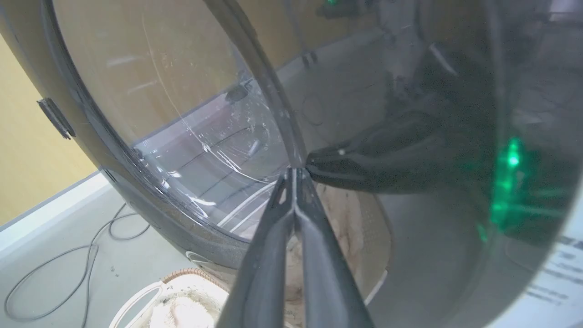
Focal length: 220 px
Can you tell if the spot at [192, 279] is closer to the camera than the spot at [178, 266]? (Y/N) Y
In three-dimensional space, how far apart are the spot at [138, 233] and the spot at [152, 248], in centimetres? 10.2 cm
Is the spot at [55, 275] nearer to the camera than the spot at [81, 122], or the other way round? the spot at [81, 122]
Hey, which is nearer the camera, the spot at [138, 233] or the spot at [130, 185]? the spot at [130, 185]
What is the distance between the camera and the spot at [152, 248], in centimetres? 68.0 cm
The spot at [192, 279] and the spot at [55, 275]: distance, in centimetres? 57.0 cm
